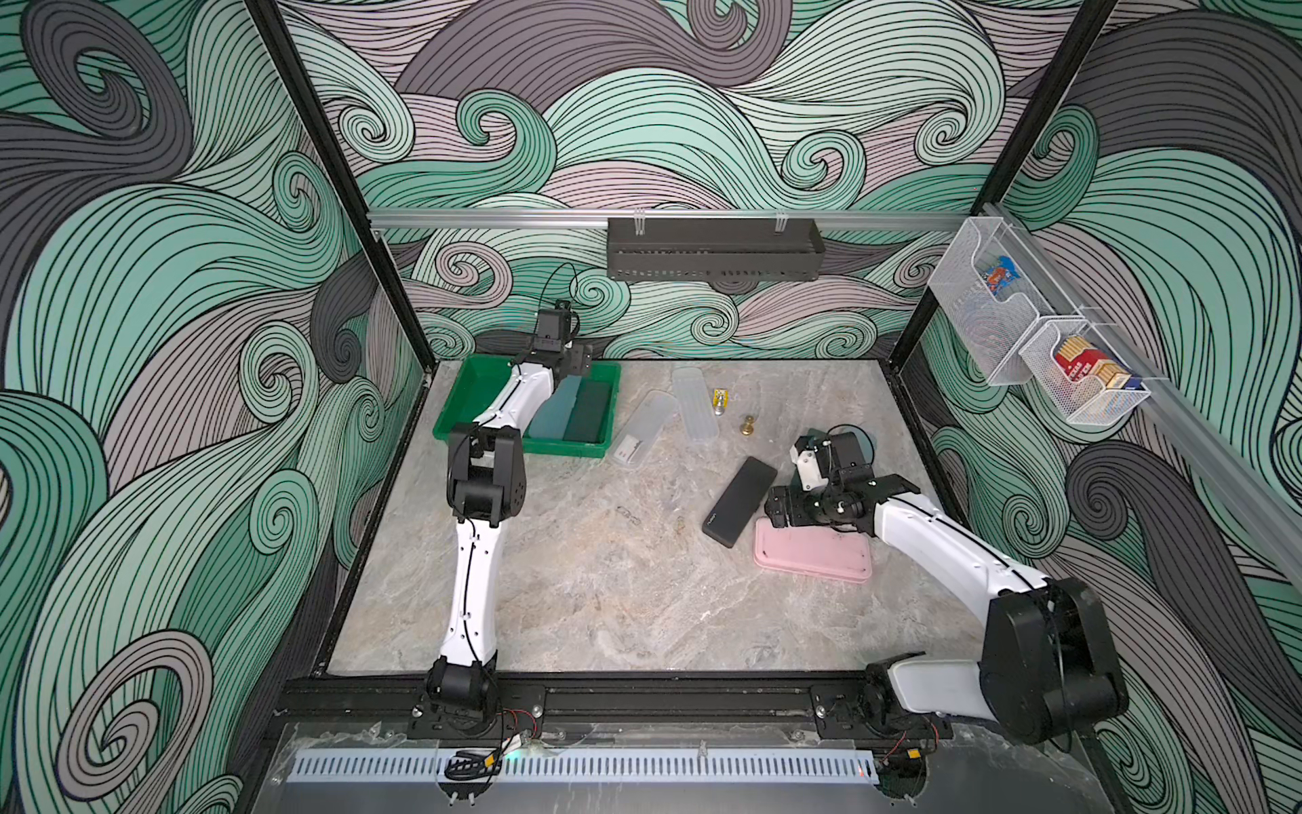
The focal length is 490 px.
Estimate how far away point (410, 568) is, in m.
0.90
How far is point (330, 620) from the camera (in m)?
0.89
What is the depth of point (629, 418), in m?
1.12
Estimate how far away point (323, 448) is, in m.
0.87
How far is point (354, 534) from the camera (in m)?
0.97
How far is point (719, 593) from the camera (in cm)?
87.0
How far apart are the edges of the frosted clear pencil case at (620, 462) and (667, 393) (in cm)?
21.0
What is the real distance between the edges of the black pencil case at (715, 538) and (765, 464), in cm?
19.2
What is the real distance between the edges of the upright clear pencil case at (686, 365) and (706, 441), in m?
0.21
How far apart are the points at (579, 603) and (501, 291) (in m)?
0.70
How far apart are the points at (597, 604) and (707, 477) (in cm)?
33.5
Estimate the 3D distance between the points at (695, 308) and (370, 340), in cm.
71.5
